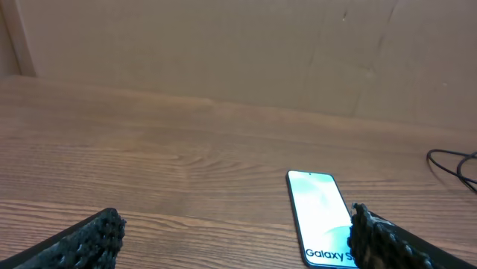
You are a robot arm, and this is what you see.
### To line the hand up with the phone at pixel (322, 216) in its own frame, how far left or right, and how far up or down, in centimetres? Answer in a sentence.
The gripper should go 10.9 cm to the right and 16.2 cm down.

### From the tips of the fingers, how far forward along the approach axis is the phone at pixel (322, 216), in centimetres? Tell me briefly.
Around 16.6 cm to go.

